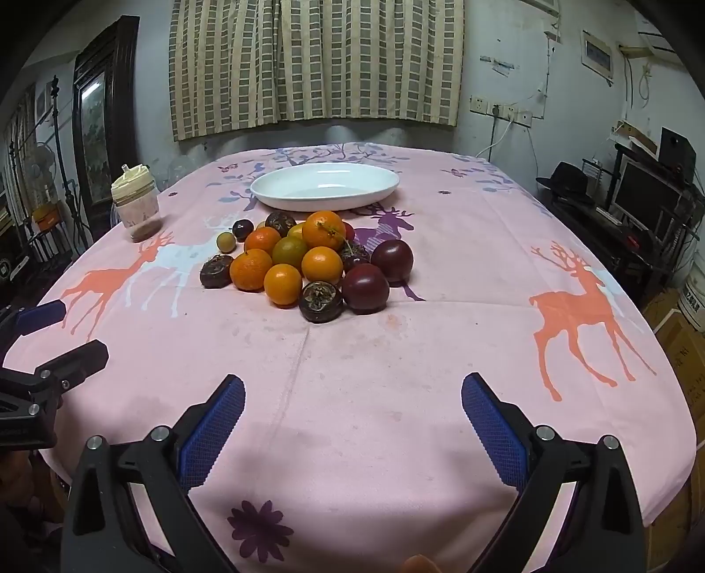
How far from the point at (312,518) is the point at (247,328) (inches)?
6.1 inches
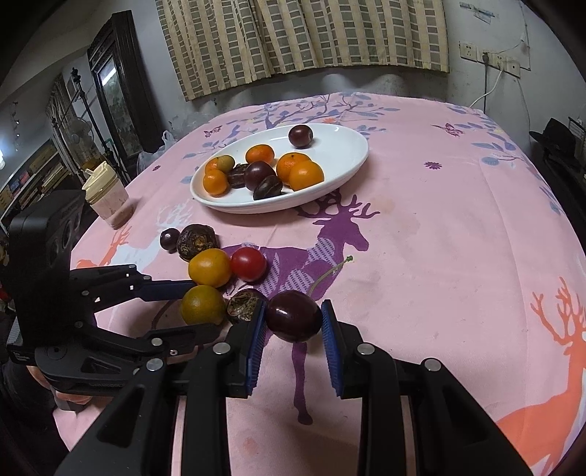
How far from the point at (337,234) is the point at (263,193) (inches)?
3.4 inches
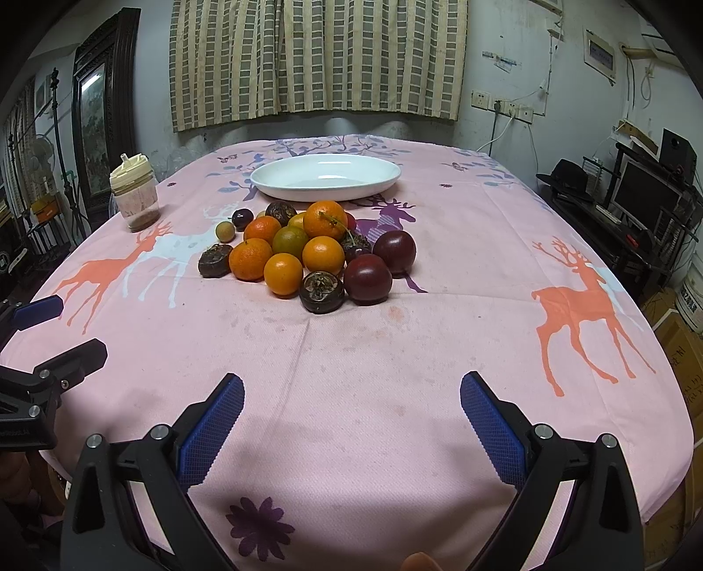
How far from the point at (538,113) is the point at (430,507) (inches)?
62.3 inches
